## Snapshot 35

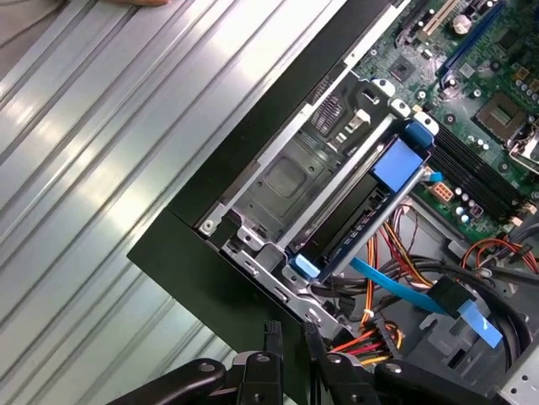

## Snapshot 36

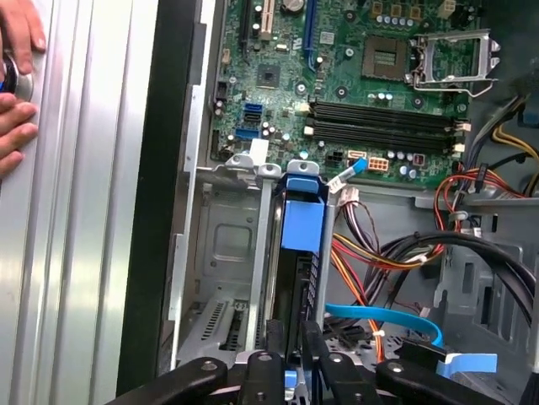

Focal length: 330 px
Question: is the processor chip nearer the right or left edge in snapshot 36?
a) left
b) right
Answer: b) right

